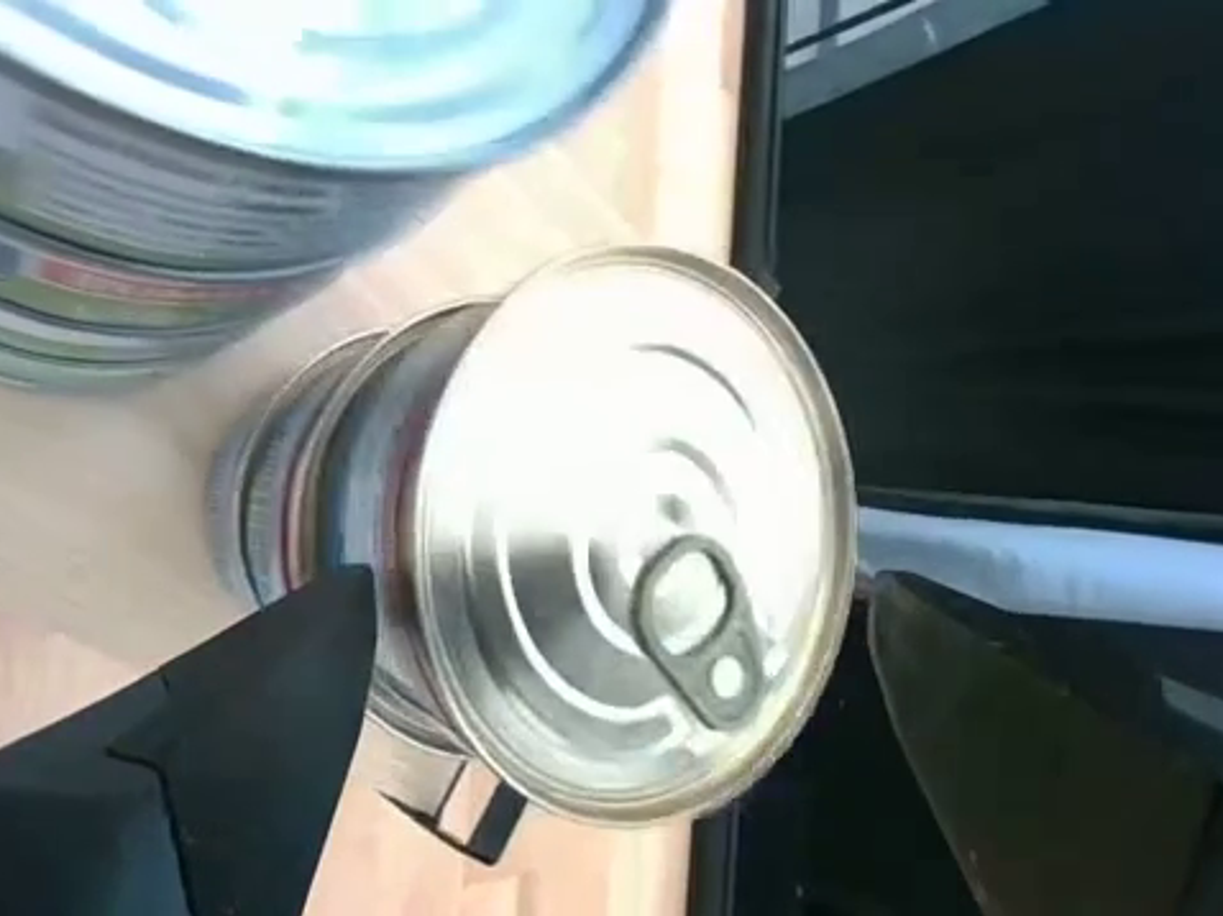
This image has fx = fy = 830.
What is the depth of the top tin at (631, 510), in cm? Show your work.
True size ≈ 8.2 cm
Edges: (631, 249), (631, 822)
Size in pixels = 822 − 249 = 573 px
Distance from the camera = focal length × true size ÷ size in pixels = 830 × 8.2 ÷ 573 = 11.9 cm
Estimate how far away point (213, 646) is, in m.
0.079
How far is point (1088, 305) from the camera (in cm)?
116.8
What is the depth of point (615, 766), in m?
0.118
